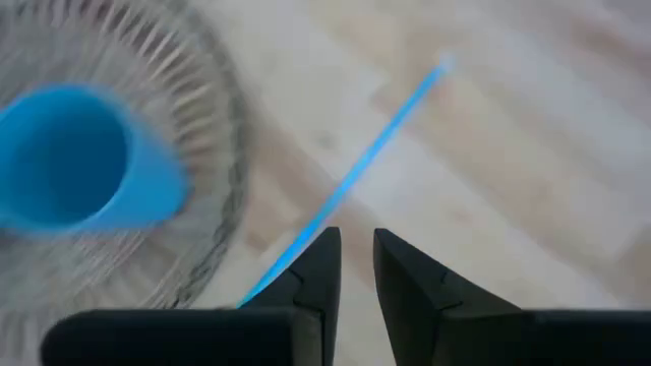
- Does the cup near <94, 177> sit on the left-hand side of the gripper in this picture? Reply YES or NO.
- YES
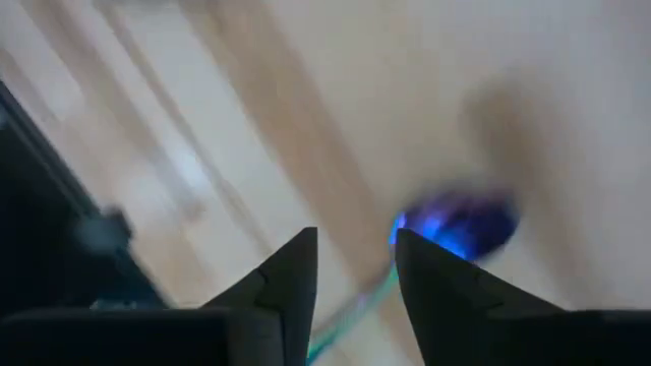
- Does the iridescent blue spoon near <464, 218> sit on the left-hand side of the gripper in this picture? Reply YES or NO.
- NO
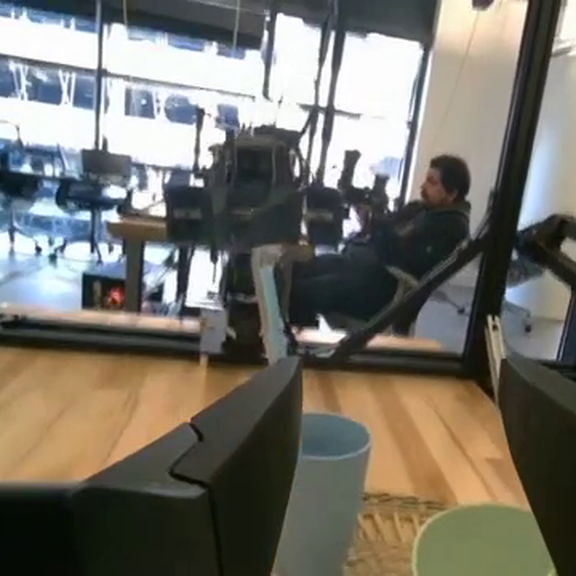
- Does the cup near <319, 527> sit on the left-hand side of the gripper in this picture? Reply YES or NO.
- YES
